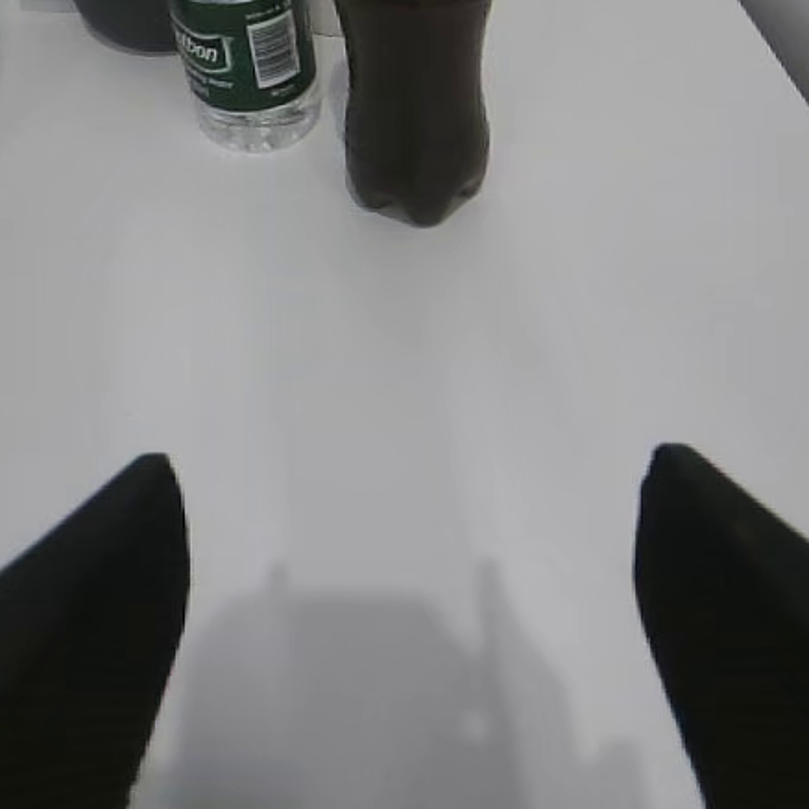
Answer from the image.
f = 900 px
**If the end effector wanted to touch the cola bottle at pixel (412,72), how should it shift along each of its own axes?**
0.3cm to the right, 2.6cm up, 21.6cm forward.

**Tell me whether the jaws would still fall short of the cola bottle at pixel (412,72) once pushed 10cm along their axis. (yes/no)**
Yes.

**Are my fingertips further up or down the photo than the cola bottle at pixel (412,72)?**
Down.

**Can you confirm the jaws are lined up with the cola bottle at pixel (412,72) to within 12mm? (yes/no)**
No.

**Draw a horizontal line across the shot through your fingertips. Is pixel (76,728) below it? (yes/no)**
Yes.

